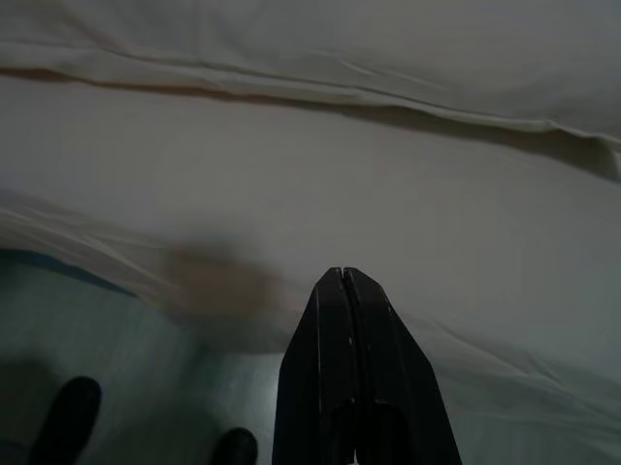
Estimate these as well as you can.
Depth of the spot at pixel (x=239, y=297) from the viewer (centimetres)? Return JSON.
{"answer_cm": 28.7}
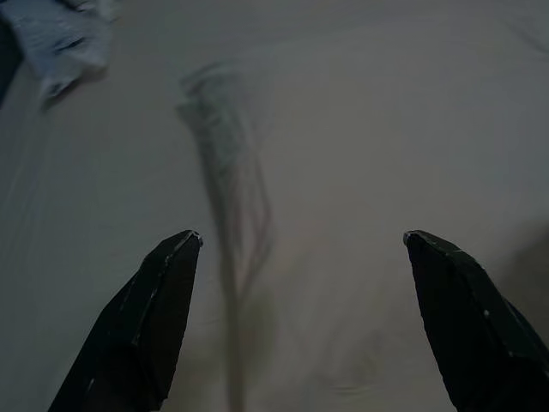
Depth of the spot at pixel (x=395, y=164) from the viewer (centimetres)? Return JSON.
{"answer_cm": 27.3}
